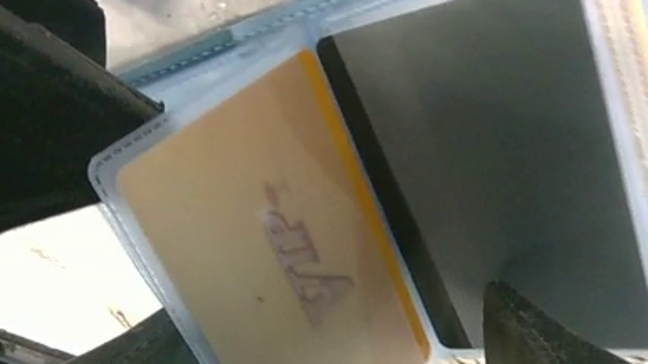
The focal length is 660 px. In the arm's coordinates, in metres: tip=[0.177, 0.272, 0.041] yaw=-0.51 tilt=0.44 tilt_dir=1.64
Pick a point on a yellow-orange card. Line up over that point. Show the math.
Yellow-orange card: at (272, 292)
Going straight down, the gripper lands at: (352, 298)
Error right in the image ~ -0.009 m
Error up in the image ~ 0.016 m
Image right, in the arm's axes = (cos(yaw), sin(yaw)) = (cos(-0.51), sin(-0.51)) = (0.873, -0.488)
Image up, in the arm's axes = (-sin(yaw), cos(yaw)) = (0.488, 0.873)
Move = error right * image right + error up * image up = -0.009 * (0.873, -0.488) + 0.016 * (0.488, 0.873) = (0.000, 0.018) m
New position = tip + move = (0.177, 0.272) + (0.000, 0.018) = (0.177, 0.290) m
Length of the move = sqrt(0.000**2 + 0.018**2) = 0.018 m
Lined up already (within 0.02 m)? 0.018 < 0.02, so yes
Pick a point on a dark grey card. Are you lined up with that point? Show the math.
Dark grey card: at (507, 158)
Going straight down, the gripper lands at: (352, 298)
Error right in the image ~ 0.032 m
Error up in the image ~ 0.034 m
Image right, in the arm's axes = (cos(yaw), sin(yaw)) = (cos(-0.51), sin(-0.51)) = (0.873, -0.488)
Image up, in the arm's axes = (-sin(yaw), cos(yaw)) = (0.488, 0.873)
Move = error right * image right + error up * image up = 0.032 * (0.873, -0.488) + 0.034 * (0.488, 0.873) = (0.045, 0.014) m
New position = tip + move = (0.177, 0.272) + (0.045, 0.014) = (0.222, 0.286) m
Length of the move = sqrt(0.045**2 + 0.014**2) = 0.047 m
Lined up (within 0.02 m)? 0.047 >= 0.02, so no
